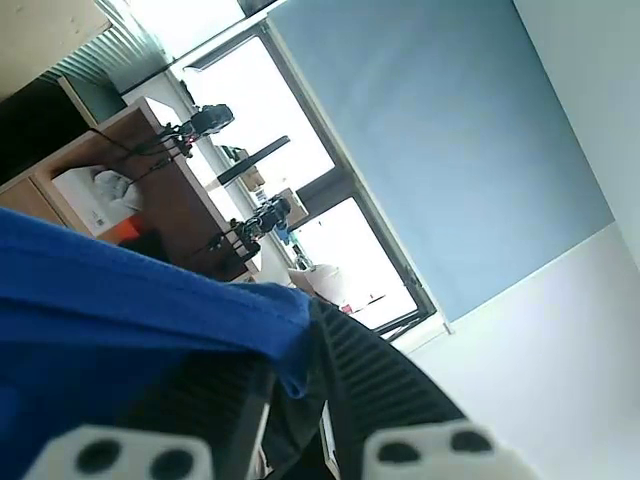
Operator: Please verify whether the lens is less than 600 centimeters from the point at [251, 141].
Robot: yep
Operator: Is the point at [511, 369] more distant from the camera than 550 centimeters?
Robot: nope
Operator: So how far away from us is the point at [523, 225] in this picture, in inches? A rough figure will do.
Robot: It's about 93 inches away.
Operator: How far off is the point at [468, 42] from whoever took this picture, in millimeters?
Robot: Roughly 2213 millimeters.
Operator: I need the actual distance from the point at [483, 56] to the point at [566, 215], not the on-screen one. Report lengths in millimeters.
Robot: They're about 922 millimeters apart.
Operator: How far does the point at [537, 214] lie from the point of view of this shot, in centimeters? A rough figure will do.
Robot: Depth: 236 centimeters.
